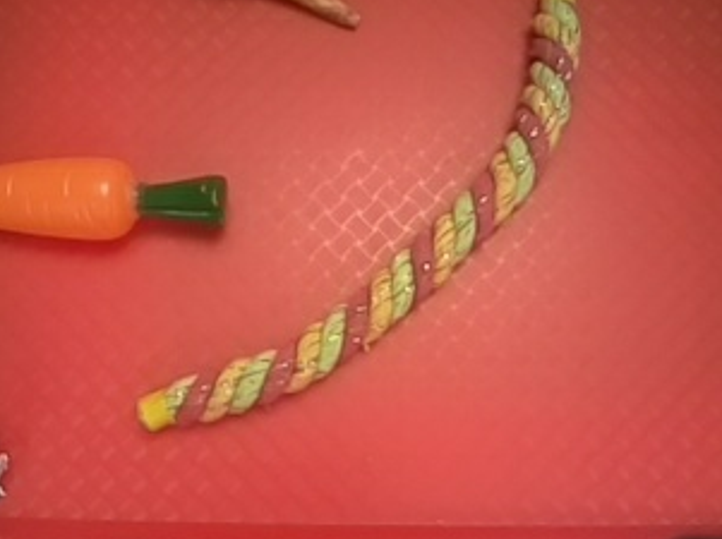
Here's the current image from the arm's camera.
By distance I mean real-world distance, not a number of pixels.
- point (332, 188) to point (605, 188) dist: 10.2 cm.
- depth of point (396, 111): 30.2 cm.
- Euclidean point (101, 362)–point (531, 87): 18.6 cm.
- Distance (point (396, 111), point (236, 451)): 13.9 cm.
- depth to point (101, 362): 28.3 cm.
- point (332, 188) z distance from camera: 29.6 cm.
- point (233, 200) observed depth: 29.4 cm.
